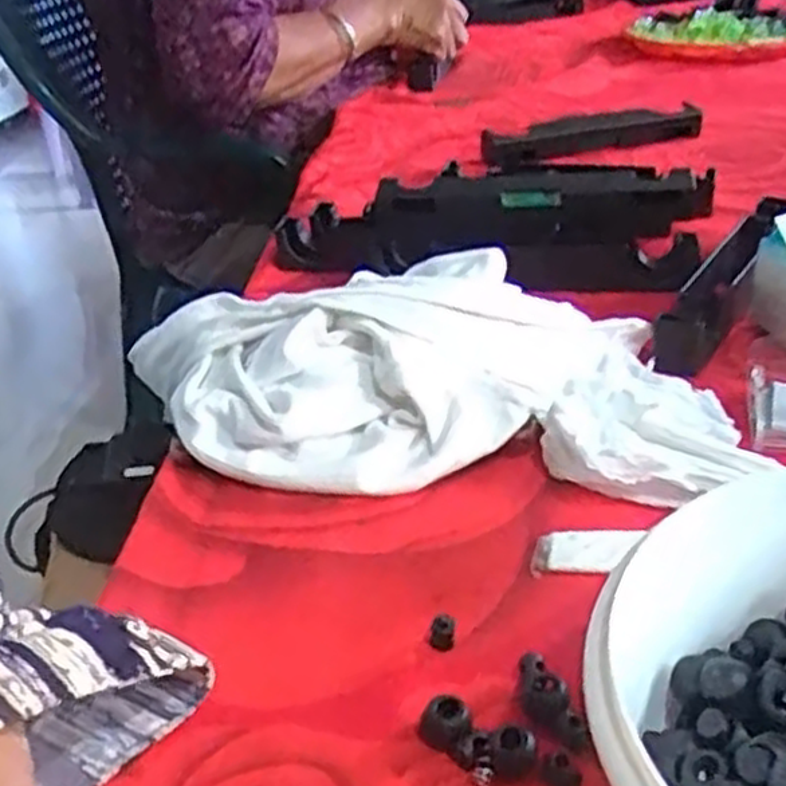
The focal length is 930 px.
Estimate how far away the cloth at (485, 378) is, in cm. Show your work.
Endpoints: (134, 373), (715, 394)
Physical span ≈ 27.4 cm
Span in the image = sqrt((715 - 134)^2 + (394 - 373)^2) = 581 px
Depth = focal length * physical span / span in the image = 930 * 27.4 / 581 = 43.9 cm
